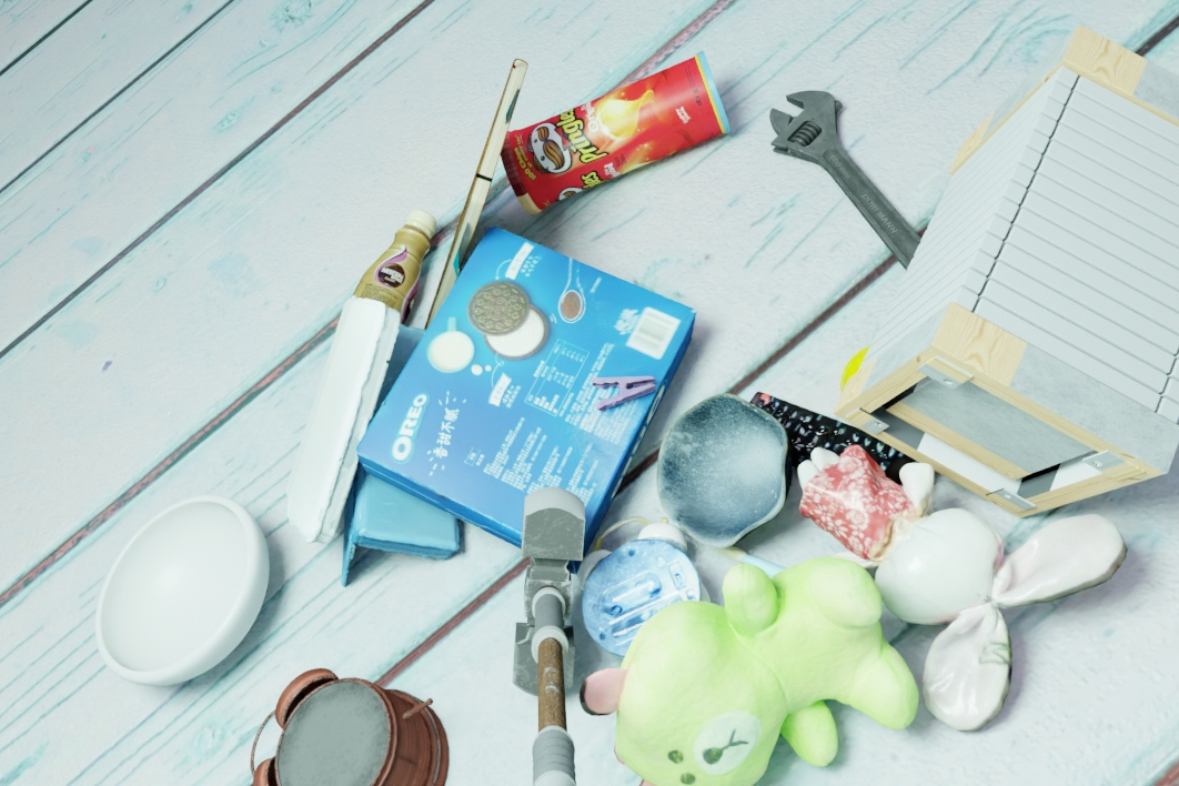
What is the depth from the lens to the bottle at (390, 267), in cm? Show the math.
Edges: (424, 211), (383, 304)
Actual span across the line of sight ≈ 10.4 cm
Span in pixels = sqrt((424 - 383)^2 + (304 - 211)^2) = 102 px
Focal length ≈ 1020 px
Depth = focal length * actual span / span in pixels = 1020 * 10.4 / 102 = 104.0 cm
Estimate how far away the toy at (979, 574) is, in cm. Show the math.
Edges: (796, 472), (1010, 653)
Actual span across the line of sight ≈ 18.0 cm
Span in pixels = sqrt((1010 - 796)^2 + (653 - 472)^2) = 280 px
Depth = focal length * actual span / span in pixels = 1020 * 18.0 / 280 = 65.6 cm
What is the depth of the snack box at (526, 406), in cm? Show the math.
Edges: (586, 264), (461, 518)
Actual span across the line of sight ≈ 23.4 cm
Span in pixels = sqrt((586 - 461)^2 + (518 - 264)^2) = 283 px
Depth = focal length * actual span / span in pixels = 1020 * 23.4 / 283 = 84.3 cm
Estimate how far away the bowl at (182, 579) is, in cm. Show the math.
Edges: (183, 501), (182, 683)
Actual span across the line of sight ≈ 16.5 cm
Span in pixels = sqrt((183 - 182)^2 + (683 - 501)^2) = 182 px
Depth = focal length * actual span / span in pixels = 1020 * 16.5 / 182 = 92.5 cm
